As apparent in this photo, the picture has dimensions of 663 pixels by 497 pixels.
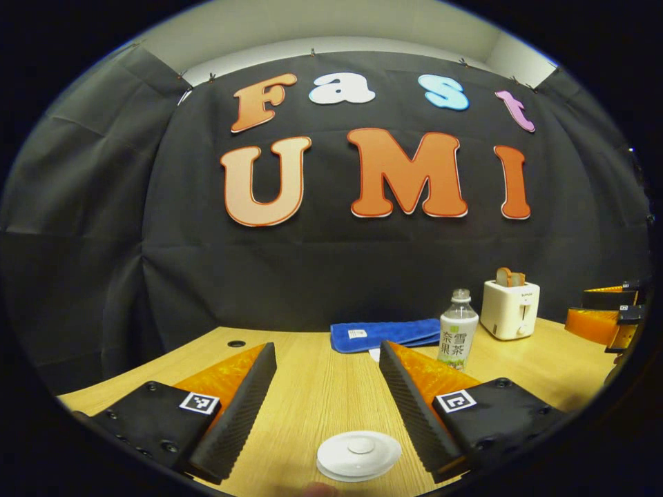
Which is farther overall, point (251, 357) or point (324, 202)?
point (324, 202)

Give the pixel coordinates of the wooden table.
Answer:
[317, 400]

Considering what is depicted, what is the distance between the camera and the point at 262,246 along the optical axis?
2.334ft

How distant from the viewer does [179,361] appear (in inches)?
16.38

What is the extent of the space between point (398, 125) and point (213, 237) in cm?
79.0

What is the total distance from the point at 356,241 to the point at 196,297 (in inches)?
24.58

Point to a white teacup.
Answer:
(358, 453)

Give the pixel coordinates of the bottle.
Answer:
[458,330]

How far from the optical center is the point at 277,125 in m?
0.668

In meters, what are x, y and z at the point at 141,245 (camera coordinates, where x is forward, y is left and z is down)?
(0.605, 0.715, -0.020)

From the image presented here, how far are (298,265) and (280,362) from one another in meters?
0.349

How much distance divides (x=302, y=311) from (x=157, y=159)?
900 millimetres

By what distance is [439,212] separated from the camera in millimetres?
639

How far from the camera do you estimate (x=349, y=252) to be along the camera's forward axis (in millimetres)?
691

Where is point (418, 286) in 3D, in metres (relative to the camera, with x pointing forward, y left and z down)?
(0.670, -0.285, 0.140)

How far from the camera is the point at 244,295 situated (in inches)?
28.49

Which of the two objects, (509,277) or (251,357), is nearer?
(251,357)

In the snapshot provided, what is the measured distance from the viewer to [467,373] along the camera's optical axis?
0.348 meters

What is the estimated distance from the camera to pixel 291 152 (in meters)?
0.677
